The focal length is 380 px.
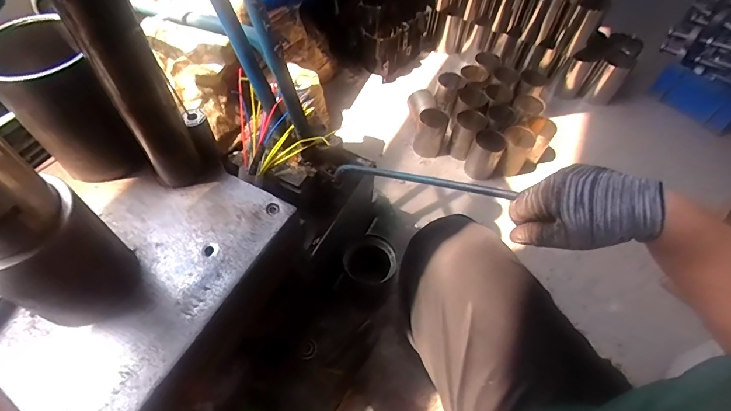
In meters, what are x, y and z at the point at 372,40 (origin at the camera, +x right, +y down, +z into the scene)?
(0.024, -0.580, 1.348)

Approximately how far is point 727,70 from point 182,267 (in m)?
1.572

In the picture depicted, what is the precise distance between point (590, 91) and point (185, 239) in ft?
4.578

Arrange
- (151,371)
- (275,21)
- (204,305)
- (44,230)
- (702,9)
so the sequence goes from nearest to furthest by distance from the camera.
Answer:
1. (44,230)
2. (151,371)
3. (204,305)
4. (275,21)
5. (702,9)

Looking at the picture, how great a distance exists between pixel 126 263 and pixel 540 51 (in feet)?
4.759

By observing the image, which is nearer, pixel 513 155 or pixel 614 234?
pixel 614 234

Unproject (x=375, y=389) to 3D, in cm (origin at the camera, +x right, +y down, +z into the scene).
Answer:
(2.1, 40.1, 83.5)

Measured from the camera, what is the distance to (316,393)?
2.665 feet

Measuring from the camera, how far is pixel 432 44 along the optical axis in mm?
1573

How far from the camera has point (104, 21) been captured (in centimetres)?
37.8

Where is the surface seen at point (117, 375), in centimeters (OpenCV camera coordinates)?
(-27.7, 19.0, 42.8)

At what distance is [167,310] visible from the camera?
0.470m

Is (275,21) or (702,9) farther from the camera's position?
(702,9)

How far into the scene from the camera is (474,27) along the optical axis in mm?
1435

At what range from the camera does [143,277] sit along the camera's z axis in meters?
0.492

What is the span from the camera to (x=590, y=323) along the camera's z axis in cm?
98.8

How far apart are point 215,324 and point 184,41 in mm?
555

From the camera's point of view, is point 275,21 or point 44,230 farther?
point 275,21

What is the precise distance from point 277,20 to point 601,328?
120.0cm

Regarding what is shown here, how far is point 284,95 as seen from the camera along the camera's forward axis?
2.042ft

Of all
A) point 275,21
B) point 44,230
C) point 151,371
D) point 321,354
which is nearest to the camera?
point 44,230

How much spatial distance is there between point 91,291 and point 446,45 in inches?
60.01

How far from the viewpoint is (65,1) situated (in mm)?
348
